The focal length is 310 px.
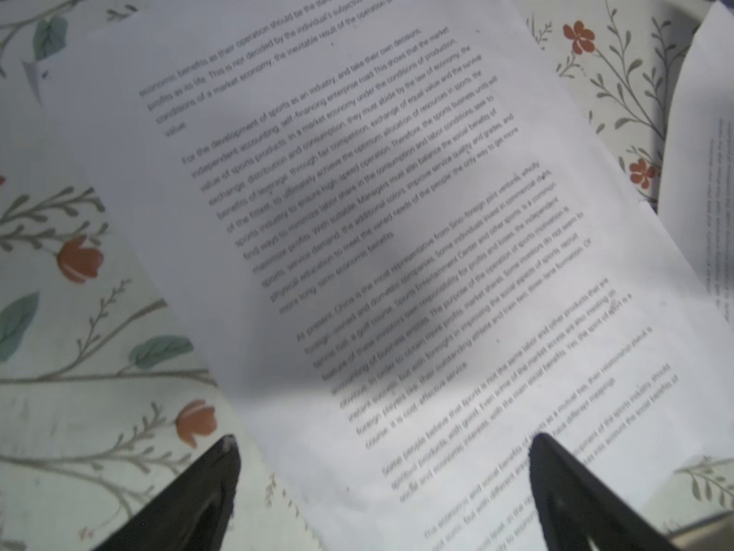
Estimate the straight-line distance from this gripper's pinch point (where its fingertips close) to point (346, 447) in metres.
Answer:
0.041

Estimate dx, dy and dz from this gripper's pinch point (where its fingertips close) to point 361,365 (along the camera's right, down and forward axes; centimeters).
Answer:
(-0.6, -1.5, 3.9)

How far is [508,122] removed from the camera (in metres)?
0.151

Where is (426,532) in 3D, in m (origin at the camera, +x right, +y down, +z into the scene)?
(0.026, 0.102, 0.130)

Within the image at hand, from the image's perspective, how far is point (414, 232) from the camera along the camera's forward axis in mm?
141

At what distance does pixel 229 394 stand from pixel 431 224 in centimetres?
10.9

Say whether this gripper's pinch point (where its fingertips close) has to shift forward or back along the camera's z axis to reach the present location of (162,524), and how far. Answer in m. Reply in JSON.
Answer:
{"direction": "back", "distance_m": 0.028}

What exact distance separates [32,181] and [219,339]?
0.298ft

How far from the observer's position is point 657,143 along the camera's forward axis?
15.9 cm

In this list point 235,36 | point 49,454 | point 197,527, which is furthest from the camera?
point 235,36

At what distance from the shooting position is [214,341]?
5.07 inches

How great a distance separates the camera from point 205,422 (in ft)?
0.412

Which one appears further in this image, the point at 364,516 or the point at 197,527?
the point at 364,516

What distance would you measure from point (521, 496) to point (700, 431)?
0.102 m

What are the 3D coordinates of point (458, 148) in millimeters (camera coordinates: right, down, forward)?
(45, -57, 147)

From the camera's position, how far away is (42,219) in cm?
12.7

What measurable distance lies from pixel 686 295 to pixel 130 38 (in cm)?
28.7

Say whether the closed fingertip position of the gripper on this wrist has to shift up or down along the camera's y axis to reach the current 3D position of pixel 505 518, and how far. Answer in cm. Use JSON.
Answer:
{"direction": "down", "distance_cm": 4.9}

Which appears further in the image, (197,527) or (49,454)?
(49,454)

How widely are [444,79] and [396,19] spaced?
0.118 feet

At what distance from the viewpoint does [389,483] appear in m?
0.130

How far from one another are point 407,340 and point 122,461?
0.385 ft

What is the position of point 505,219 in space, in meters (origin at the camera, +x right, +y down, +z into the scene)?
(0.068, -0.025, 0.147)

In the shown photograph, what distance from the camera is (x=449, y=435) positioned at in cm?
13.4

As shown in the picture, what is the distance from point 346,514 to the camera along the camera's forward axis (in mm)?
127

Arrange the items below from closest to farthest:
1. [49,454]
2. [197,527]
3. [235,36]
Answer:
[197,527] < [49,454] < [235,36]
